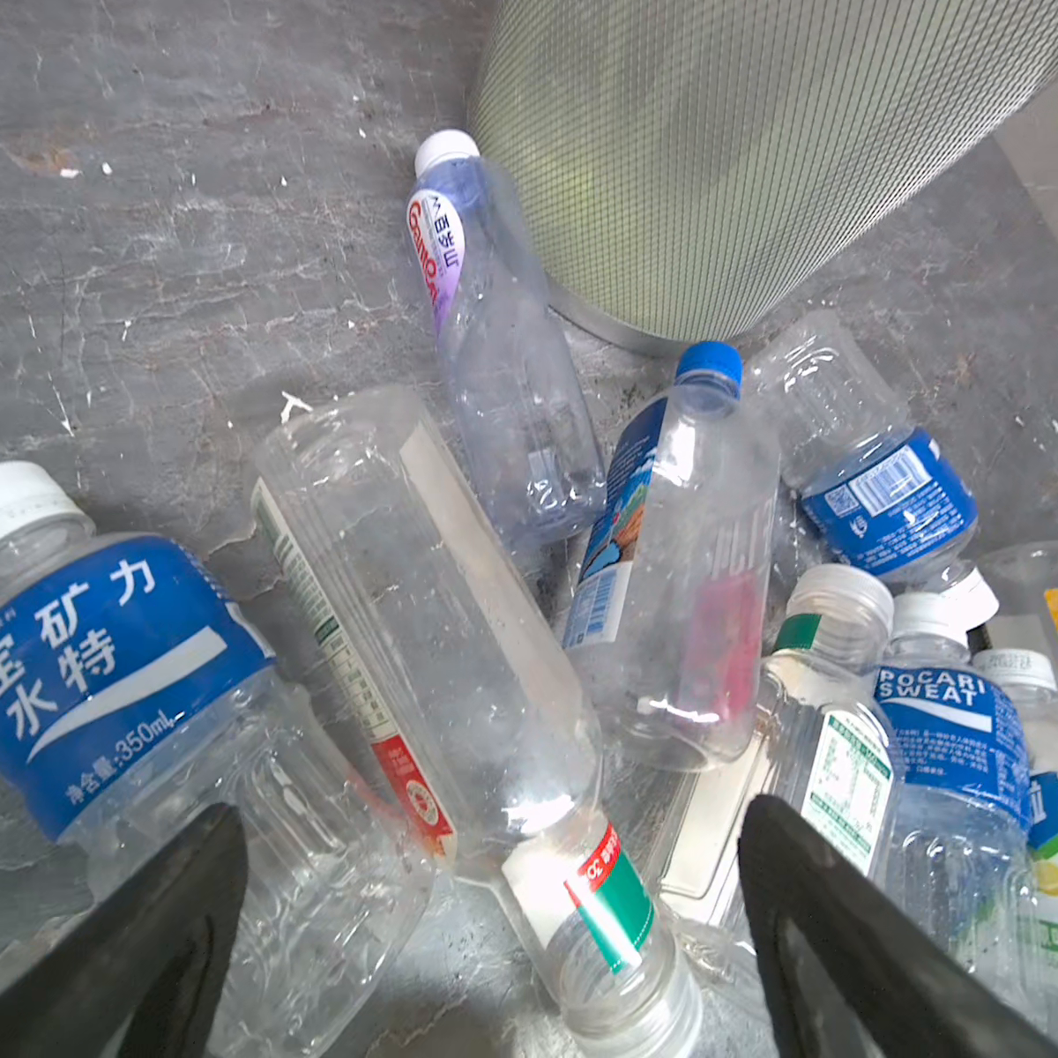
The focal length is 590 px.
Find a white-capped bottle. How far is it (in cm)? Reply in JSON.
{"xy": [441, 648], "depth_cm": 17.0}
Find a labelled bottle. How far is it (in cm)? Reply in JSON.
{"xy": [123, 699], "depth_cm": 13.6}
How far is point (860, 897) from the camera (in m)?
0.070
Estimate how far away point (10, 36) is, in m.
0.262
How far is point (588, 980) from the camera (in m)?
0.169
